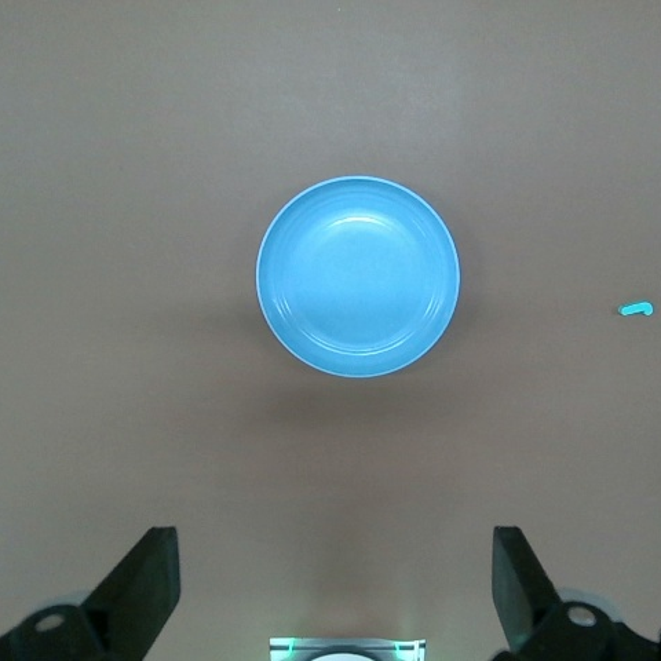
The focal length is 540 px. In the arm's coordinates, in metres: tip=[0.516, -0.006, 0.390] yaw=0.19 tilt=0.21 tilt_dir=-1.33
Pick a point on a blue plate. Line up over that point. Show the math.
Blue plate: pixel (358, 276)
Where the gripper would land: (355, 285)
Gap right in the image ≈ 0.004 m
Gap up in the image ≈ 0.009 m
Image right, in the arm's axes = (cos(yaw), sin(yaw)) = (cos(0.19), sin(0.19)) = (0.982, 0.189)
Image up, in the arm's axes = (-sin(yaw), cos(yaw)) = (-0.189, 0.982)
Move = gap right × image right + gap up × image up = 0.004 × (0.982, 0.189) + 0.009 × (-0.189, 0.982) = (0.002, 0.010) m
Goal = tip + move = (0.516, -0.006) + (0.002, 0.010) = (0.518, 0.004) m
Distance to move = √(0.002² + 0.010²) = 0.010 m
Lined up before moving (within 0.02 m)? 0.010 < 0.02, so yes
